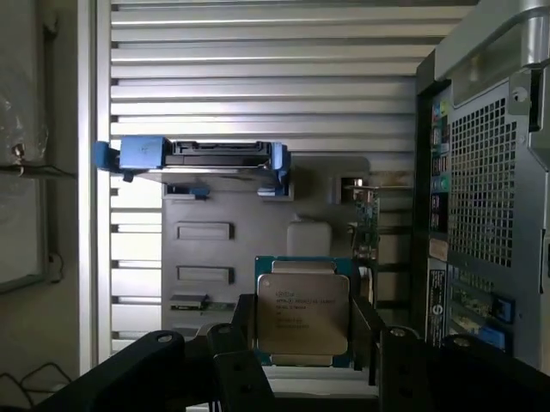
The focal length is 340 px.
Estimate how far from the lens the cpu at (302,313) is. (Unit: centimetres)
13.7 cm
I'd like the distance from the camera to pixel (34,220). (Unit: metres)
1.119 m
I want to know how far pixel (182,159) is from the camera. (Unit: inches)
8.2 in
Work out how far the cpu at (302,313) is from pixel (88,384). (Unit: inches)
3.2 in
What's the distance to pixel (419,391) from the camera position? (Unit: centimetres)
7.4 cm
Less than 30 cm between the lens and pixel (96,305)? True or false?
false
